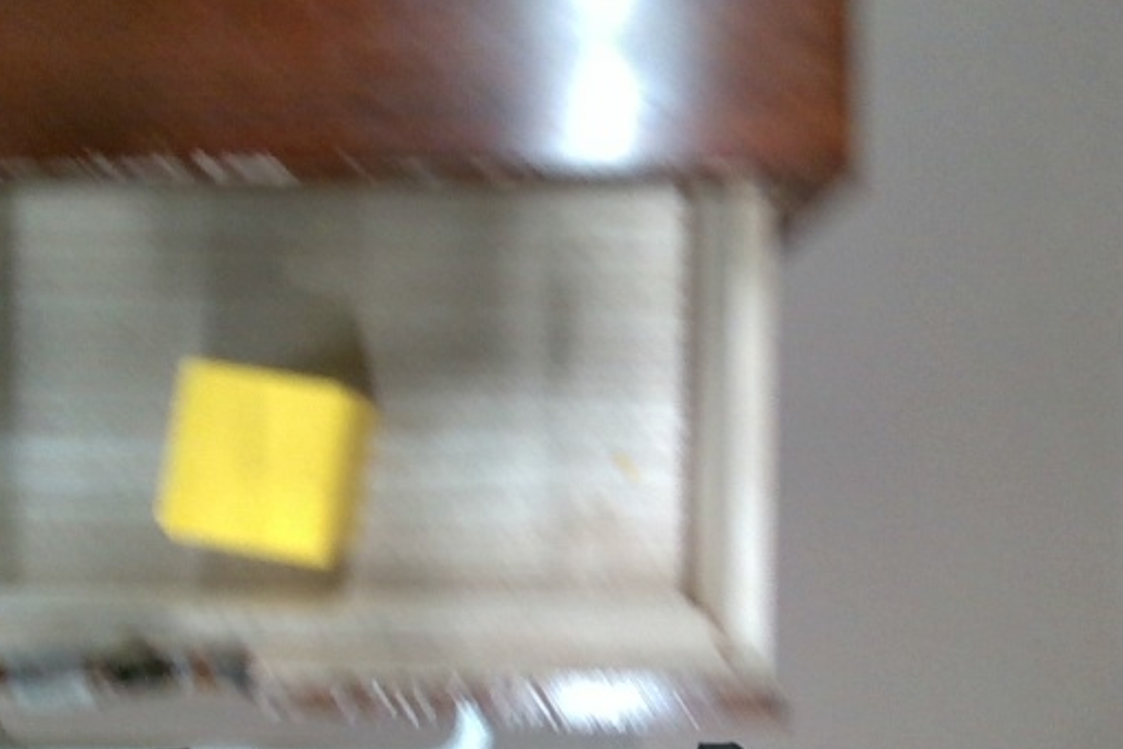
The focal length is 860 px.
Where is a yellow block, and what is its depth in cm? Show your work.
Pixel: (265, 452)
Edge pixels: (246, 554), (281, 370)
Size in the image = sqrt((281 - 246)^2 + (554 - 370)^2) = 187 px
Real size ≈ 5.3 cm
Distance from the camera = focal length * real size / size in the image = 860 * 5.3 / 187 = 24.4 cm
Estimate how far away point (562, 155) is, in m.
0.204
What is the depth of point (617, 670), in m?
0.228
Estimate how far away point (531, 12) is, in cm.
20.6
